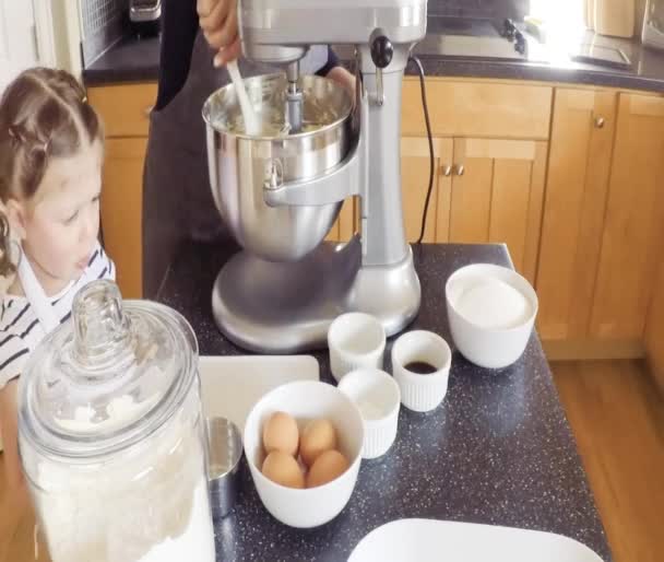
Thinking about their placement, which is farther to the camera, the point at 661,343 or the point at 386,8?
the point at 661,343

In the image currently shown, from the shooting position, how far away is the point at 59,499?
1.77 ft

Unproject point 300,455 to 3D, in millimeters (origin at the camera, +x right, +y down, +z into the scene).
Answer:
(-27, 152, 717)

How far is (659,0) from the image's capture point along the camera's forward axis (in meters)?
2.02

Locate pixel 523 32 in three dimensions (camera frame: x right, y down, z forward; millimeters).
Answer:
(493, -640, 2113)

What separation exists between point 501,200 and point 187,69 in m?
1.03

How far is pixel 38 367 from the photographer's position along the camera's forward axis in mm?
547

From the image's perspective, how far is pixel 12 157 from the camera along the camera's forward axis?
3.05ft

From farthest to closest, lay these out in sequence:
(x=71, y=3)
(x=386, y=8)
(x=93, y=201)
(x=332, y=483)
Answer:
1. (x=71, y=3)
2. (x=93, y=201)
3. (x=386, y=8)
4. (x=332, y=483)

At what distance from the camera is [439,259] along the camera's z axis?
1104 mm

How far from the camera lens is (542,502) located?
720mm

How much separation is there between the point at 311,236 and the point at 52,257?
334 millimetres

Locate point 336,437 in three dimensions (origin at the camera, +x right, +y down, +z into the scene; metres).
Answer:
(0.00, 0.14, 0.74)

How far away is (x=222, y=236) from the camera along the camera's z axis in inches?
45.8

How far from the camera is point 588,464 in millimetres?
1923

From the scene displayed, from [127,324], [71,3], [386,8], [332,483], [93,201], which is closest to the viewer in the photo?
[127,324]

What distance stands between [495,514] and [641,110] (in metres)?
1.44

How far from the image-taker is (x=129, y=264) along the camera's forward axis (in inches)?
86.0

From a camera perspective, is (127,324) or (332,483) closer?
(127,324)

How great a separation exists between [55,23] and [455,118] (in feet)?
3.09

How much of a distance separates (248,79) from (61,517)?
56 cm

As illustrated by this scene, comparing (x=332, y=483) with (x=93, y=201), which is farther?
(x=93, y=201)

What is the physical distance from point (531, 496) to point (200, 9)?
64cm
